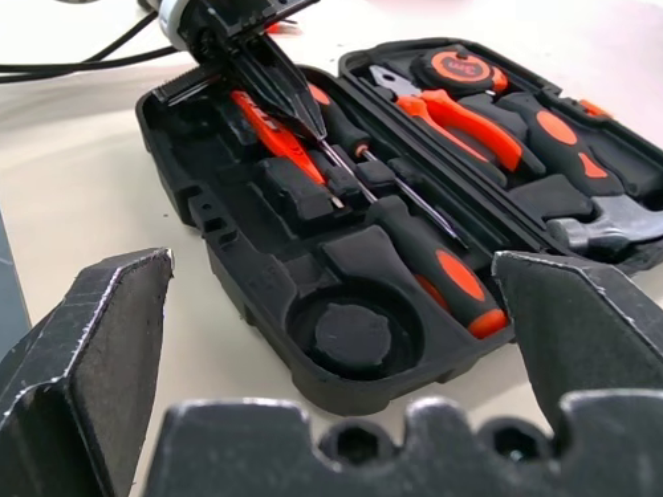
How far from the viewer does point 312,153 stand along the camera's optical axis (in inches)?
12.26

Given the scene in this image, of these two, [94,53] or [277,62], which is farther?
[94,53]

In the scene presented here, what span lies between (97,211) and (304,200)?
11.4 centimetres

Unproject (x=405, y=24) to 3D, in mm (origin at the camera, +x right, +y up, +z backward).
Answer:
(76, 233, -546)

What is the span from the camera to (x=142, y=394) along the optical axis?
0.079 metres

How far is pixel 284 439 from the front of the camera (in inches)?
1.91

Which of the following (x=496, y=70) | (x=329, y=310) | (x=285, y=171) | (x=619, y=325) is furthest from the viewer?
(x=496, y=70)

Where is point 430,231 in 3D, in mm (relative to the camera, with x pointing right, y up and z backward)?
(51, 9, -277)

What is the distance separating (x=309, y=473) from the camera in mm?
45

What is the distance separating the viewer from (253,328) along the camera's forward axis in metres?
0.239

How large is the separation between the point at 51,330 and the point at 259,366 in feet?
0.548

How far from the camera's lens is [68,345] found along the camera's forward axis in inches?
2.37

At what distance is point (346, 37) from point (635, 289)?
1.561 ft

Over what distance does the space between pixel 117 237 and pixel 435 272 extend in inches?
6.39

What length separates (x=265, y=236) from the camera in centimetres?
27.0

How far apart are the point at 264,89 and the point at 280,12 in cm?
4.4

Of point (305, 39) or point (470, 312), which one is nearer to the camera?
point (470, 312)

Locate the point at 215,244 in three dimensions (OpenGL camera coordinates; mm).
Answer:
(-53, 2, -239)

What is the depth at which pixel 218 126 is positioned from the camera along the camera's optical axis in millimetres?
326

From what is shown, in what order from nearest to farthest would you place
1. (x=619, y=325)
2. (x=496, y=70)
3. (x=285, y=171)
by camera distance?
(x=619, y=325)
(x=285, y=171)
(x=496, y=70)

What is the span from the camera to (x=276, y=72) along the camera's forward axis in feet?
1.052

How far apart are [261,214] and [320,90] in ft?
0.359

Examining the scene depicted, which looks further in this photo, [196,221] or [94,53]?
[94,53]
